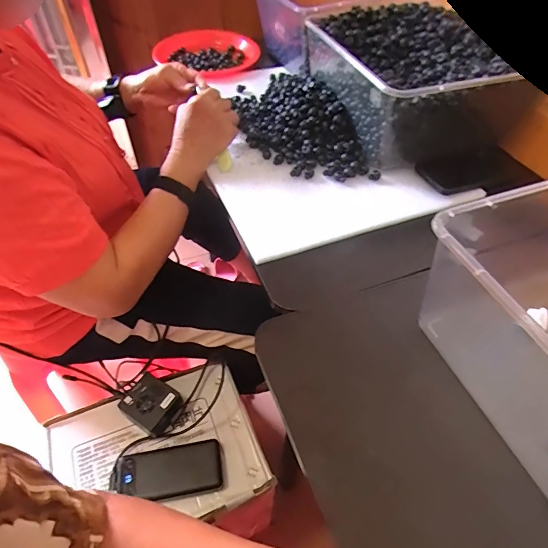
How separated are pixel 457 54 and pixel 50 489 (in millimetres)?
731

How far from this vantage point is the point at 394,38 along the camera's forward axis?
0.66 meters

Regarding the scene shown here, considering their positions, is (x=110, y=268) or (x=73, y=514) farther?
(x=110, y=268)

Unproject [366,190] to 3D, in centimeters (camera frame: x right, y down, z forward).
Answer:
(14.1, -12.8, 60.5)

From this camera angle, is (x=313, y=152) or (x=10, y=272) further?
(x=313, y=152)

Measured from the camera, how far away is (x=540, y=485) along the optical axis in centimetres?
35.6

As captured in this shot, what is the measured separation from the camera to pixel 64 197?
47.1cm

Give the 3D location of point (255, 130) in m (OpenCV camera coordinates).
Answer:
(-0.032, -0.245, 0.680)

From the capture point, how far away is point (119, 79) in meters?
0.75

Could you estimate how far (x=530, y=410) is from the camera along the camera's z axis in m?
0.40

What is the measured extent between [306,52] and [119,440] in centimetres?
75.8

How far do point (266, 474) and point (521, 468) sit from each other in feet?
1.23

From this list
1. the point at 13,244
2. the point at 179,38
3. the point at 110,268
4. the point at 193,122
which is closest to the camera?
the point at 13,244

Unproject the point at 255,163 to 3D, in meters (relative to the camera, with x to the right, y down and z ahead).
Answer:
(-0.030, -0.178, 0.642)

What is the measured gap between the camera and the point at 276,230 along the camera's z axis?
540 mm

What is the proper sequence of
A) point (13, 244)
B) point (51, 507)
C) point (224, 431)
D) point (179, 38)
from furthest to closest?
point (179, 38) → point (224, 431) → point (13, 244) → point (51, 507)

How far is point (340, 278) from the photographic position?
0.50 metres

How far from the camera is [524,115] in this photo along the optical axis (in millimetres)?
629

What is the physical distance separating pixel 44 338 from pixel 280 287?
409 mm

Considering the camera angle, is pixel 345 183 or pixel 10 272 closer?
pixel 10 272

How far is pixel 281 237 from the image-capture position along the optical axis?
1.749 ft

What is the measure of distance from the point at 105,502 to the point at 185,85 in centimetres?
62.7

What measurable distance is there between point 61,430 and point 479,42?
0.91 m
